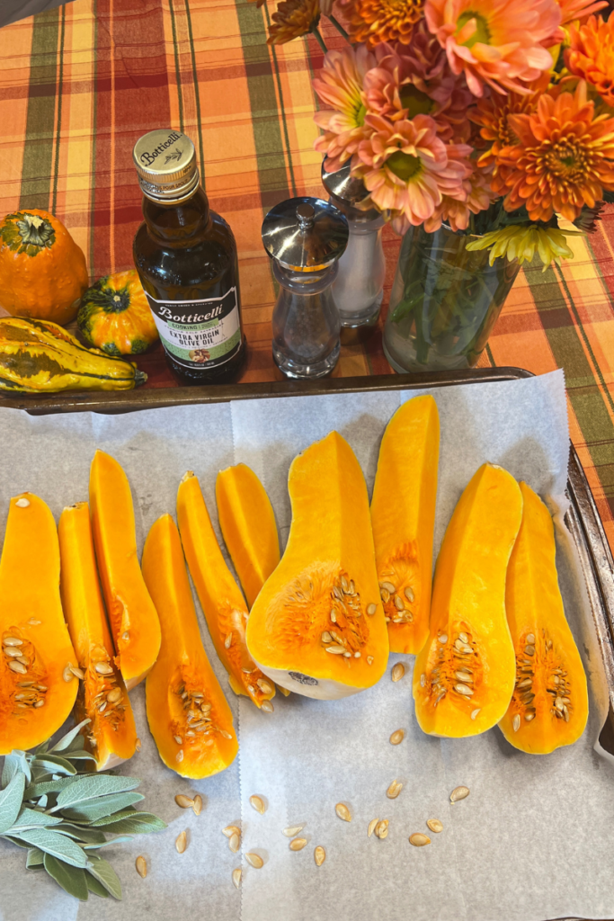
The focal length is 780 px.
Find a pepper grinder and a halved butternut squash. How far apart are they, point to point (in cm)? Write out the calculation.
Pepper grinder: pixel (306, 283), depth ≈ 43.7 cm
Halved butternut squash: pixel (470, 612), depth ≈ 41.5 cm
Difference across the image ≈ 19.9 cm
Depth difference = 43.7 - 41.5 = 2.2 cm
Distance = √(difference across the image² + depth difference²) = √(19.9² + 2.2²) = 20.0 cm
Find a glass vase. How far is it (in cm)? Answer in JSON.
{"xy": [444, 301], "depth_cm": 43.9}
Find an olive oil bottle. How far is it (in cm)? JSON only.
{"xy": [188, 263], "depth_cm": 41.7}
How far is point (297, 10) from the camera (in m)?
0.335
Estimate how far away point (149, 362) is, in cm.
51.9
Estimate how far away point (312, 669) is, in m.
0.390
